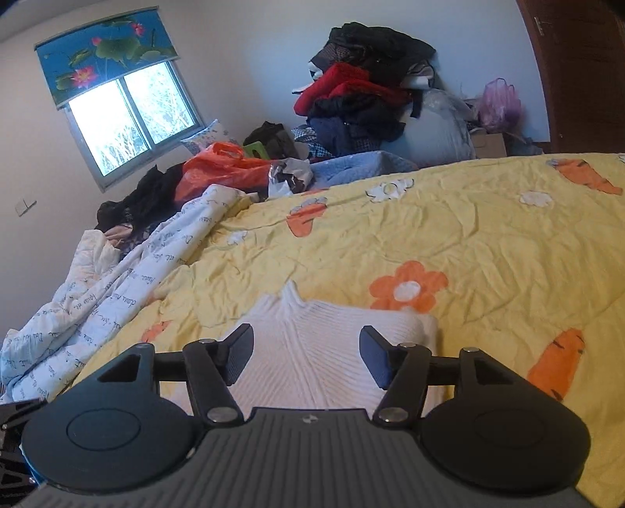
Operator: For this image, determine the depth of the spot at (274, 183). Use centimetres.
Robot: ~83.1 centimetres.
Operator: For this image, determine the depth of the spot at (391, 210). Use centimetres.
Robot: ~47.1 centimetres.
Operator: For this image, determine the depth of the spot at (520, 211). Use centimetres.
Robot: ~33.5 centimetres.
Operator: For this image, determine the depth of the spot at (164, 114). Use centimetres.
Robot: ~202.8 centimetres.
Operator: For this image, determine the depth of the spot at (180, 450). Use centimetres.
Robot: ~4.2 centimetres.
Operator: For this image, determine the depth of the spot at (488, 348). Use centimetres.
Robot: ~21.8 centimetres.
